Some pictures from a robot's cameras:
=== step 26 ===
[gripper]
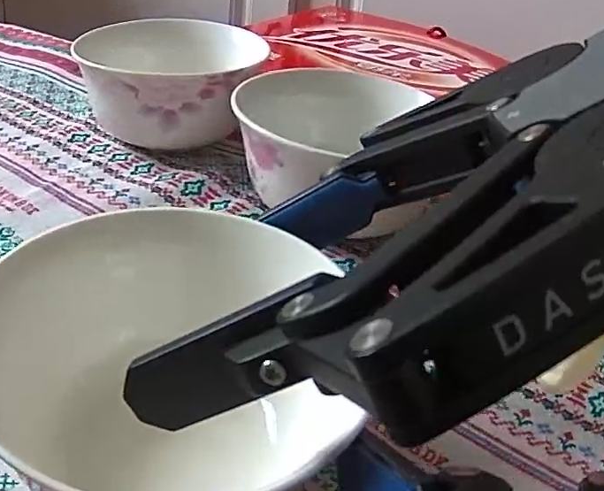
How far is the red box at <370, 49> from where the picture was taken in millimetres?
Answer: ~599 mm.
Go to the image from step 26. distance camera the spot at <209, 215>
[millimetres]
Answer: ~203 mm.
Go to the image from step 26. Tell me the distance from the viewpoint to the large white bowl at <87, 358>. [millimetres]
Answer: ~183 mm.
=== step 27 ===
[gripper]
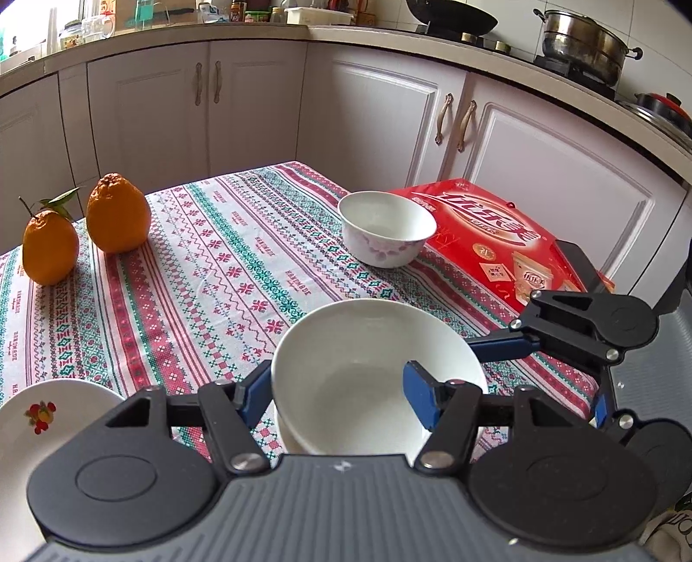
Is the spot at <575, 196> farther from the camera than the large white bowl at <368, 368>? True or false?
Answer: True.
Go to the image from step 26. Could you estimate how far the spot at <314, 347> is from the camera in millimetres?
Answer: ~113 mm.
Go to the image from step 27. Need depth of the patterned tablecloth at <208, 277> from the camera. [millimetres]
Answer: ~312 mm.
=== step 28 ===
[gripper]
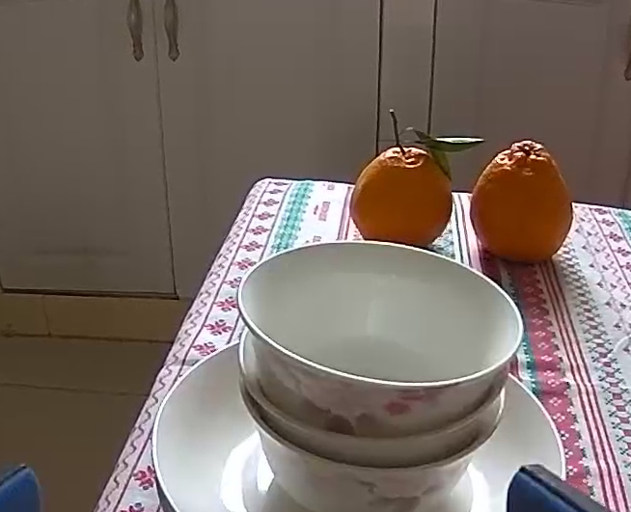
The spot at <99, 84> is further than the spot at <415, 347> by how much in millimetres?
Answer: ~881 mm.
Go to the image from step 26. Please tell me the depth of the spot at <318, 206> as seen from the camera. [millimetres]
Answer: ~207 mm.
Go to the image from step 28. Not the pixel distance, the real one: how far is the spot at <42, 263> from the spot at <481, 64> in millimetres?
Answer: ~910 mm.
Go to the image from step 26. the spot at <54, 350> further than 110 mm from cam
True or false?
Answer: True.
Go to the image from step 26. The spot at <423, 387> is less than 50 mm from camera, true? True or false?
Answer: False.
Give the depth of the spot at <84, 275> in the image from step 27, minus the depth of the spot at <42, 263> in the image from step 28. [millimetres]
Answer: -1082 mm.
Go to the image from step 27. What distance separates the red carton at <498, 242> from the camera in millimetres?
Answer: ~482 mm.
